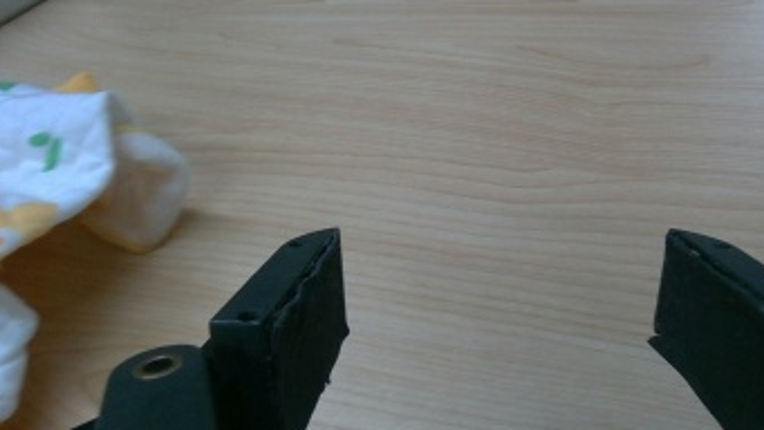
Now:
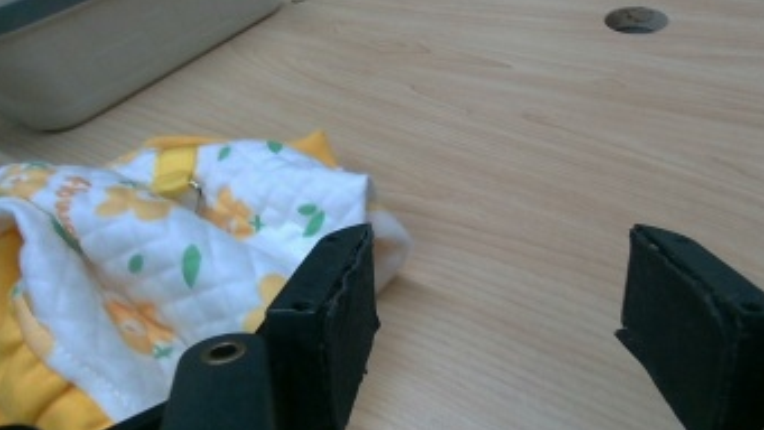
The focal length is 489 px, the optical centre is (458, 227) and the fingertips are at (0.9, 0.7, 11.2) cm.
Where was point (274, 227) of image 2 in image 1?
[9, 169]
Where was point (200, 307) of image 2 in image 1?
out of view
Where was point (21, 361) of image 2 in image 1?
out of view
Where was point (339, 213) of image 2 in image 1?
[78, 136]
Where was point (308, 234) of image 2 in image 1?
[48, 168]
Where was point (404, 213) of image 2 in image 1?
[208, 152]
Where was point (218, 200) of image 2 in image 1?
out of view
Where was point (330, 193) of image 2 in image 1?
[62, 116]
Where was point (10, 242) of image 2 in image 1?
out of view
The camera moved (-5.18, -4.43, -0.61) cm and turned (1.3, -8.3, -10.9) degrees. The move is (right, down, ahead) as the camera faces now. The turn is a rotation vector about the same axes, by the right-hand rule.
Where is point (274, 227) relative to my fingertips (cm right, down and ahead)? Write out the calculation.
Same point in image 1: (9, 169)
Lens distortion: small
Without the rotation = (9, 169) rotated by (-1.3, 8.3, 10.9) degrees = (141, 117)
Parallax in x = 141 − 274 = -133 px
Pixels from centre = 141 − 458 = -317 px
Depth = (focal length × move right − pixels from centre × move ahead) / parallax = (489 × (-5.18) − (-317) × (-0.61)) / (-133) = (-2533.02 − 193.37) / (-133) = -2726.39 / (-133) = 20.5 cm
Right of the camera = (x − centre x) × depth / focal length = (274 − 458) × 20.5 / 489 = -7.7 cm
Down from the camera = (y − centre y) × depth / focal length = (227 − 227) × 20.5 / 489 = 0.0 cm
Offset = (right, down, depth) − fingertips = (-7.7, 0.0, 20.5) − (0.9, 0.7, 11.2) = (-8.6, -0.7, 9.3) cm
Would the fingertips close on that exact spot? no
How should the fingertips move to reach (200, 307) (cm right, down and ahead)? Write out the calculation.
Same point in image 1: out of view, so can't triangulate
Estimated depth ≈ 17.2 cm
Right of the camera = (x − centre x) × depth / focal length = (200 − 458) × 17.2 / 489 = -9.1 cm
Down from the camera = (y − centre y) × depth / focal length = (307 − 227) × 17.2 / 489 = 2.8 cm
Offset = (right, down, depth) − fingertips = (-9.1, 2.8, 17.2) − (0.9, 0.7, 11.2) = (-10.0, 2.1, 6.0) cm
Would the fingertips close on that exact spot? no
